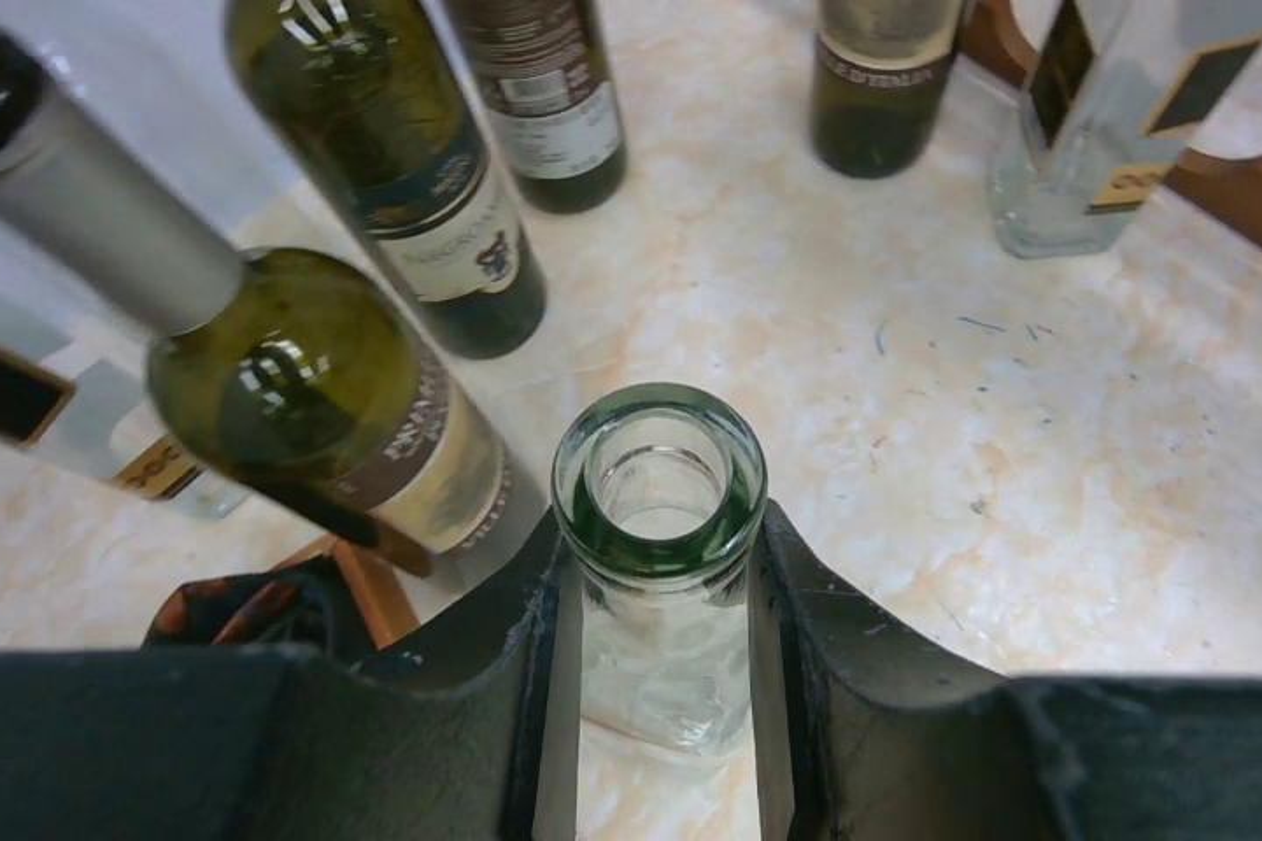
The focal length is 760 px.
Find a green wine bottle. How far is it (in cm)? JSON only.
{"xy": [889, 39], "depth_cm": 35.7}
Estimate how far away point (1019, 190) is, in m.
0.394
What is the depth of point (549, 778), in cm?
9.4
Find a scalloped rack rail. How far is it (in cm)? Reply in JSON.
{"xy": [1255, 191], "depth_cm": 38.8}
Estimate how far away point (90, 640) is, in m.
0.386
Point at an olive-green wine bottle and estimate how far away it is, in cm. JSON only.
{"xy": [335, 60], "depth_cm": 25.6}
